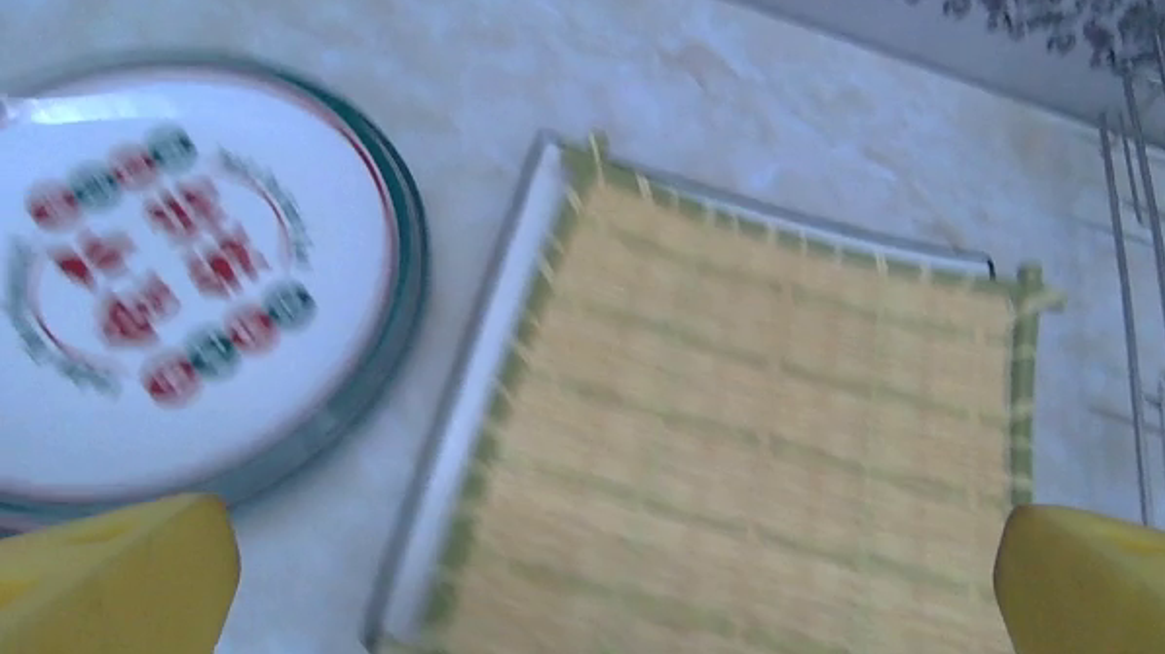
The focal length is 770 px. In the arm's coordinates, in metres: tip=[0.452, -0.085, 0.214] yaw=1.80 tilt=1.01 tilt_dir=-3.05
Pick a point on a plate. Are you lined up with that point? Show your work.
Plate: at (215, 252)
Going straight down, the gripper lands at: (503, 643)
Error right in the image ≈ -0.116 m
Error up in the image ≈ 0.129 m
Image right, in the arm's axes = (cos(yaw), sin(yaw)) = (cos(1.80), sin(1.80)) = (-0.227, 0.974)
Image up, in the arm's axes = (-sin(yaw), cos(yaw)) = (-0.974, -0.227)
Move = error right · image right + error up · image up = -0.116 · (-0.227, 0.974) + 0.129 · (-0.974, -0.227) = (-0.099, -0.142) m
Target = tip + move = (0.452, -0.085) + (-0.099, -0.142) = (0.353, -0.227) m
Distance to move = √((-0.099)² + (-0.142)²) = 0.173 m
Lined up (within 0.02 m)? 0.173 ≥ 0.02, so no
